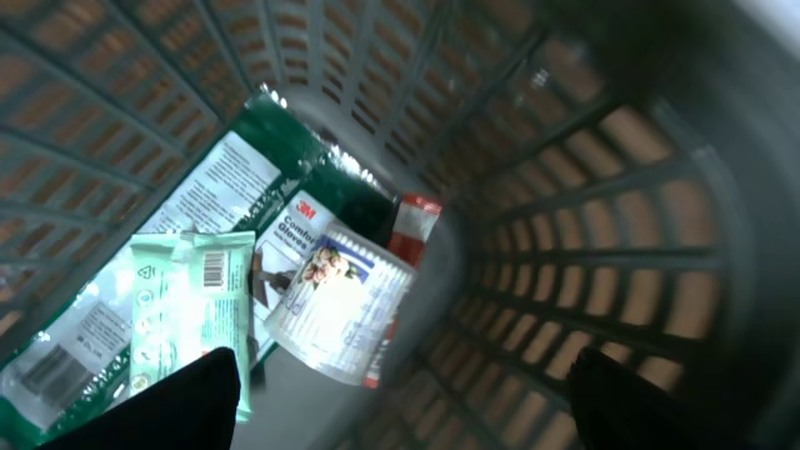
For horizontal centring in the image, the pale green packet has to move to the right.
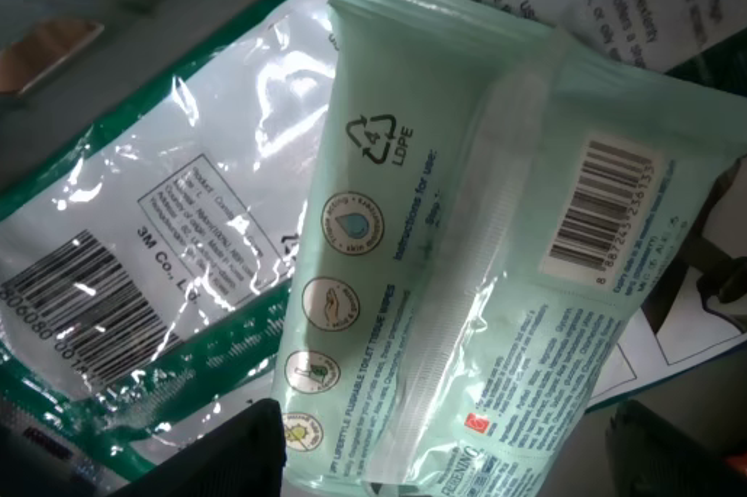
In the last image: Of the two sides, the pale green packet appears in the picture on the right.
